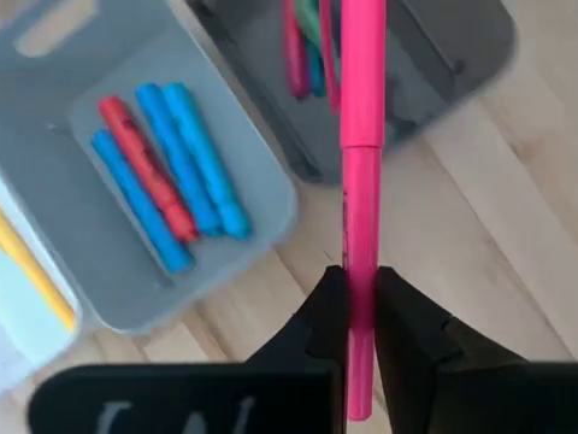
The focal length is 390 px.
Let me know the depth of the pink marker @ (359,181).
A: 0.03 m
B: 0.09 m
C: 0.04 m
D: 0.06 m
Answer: B
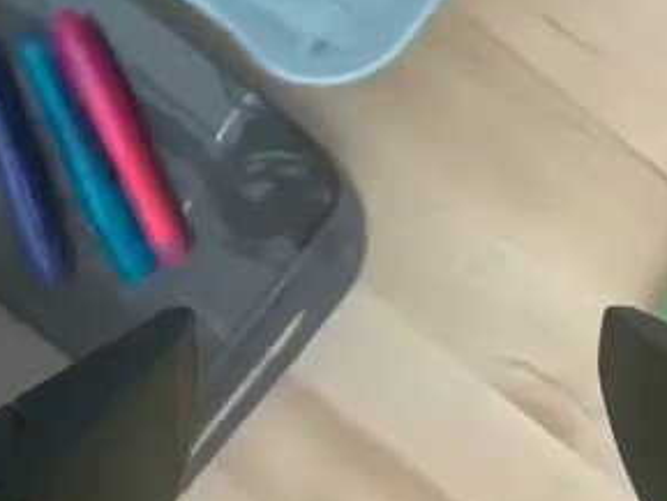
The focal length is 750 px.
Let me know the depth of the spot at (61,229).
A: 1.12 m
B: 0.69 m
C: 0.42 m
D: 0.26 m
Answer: D
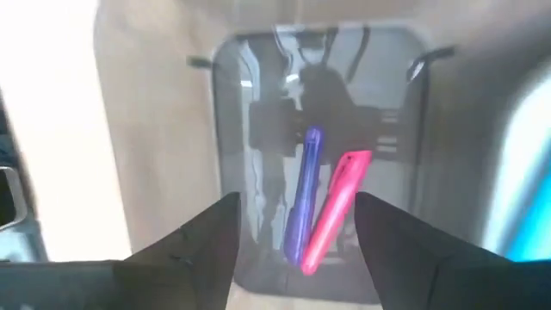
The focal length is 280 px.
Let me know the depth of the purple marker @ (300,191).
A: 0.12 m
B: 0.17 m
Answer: B
